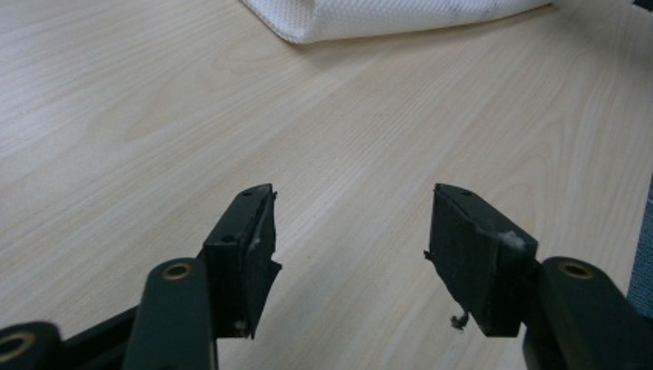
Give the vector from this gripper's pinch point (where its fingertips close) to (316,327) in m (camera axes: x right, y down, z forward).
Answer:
(-0.014, 0.051, 0.023)

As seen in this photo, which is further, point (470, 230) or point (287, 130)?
point (287, 130)

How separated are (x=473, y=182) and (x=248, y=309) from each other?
0.162 meters

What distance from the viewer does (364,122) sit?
0.692ft

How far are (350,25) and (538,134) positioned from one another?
0.151 meters

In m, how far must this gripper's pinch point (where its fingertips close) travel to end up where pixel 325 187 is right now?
0.066

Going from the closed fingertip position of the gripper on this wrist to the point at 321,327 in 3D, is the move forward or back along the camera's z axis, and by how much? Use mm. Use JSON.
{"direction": "forward", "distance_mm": 23}

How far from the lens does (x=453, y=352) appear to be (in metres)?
0.138

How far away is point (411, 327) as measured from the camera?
0.467ft

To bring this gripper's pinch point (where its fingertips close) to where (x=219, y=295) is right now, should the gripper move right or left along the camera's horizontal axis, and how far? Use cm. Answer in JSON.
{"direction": "left", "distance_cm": 3.3}

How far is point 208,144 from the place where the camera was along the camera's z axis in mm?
183

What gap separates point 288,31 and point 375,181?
0.436 feet

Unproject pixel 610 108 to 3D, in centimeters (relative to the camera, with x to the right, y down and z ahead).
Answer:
(22.1, -6.0, 25.8)

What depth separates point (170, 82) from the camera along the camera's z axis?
206 millimetres

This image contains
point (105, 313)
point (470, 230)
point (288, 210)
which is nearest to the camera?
point (470, 230)

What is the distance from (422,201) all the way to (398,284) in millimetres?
51

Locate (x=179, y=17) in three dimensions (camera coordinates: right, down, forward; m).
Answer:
(-0.109, -0.124, 0.247)

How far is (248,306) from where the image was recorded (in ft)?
0.241

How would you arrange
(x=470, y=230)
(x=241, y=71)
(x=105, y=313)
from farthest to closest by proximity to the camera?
(x=241, y=71) → (x=105, y=313) → (x=470, y=230)

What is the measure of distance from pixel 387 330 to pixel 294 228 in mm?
61

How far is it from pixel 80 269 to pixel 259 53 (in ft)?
0.560

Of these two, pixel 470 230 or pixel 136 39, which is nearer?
pixel 470 230

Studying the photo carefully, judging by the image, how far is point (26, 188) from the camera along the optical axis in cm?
15.2

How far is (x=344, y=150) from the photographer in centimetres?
19.5

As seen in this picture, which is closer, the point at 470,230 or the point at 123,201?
the point at 470,230

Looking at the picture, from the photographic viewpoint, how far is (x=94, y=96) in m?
0.190

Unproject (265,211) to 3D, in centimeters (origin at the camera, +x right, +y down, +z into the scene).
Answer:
(-1.6, 0.7, 8.9)
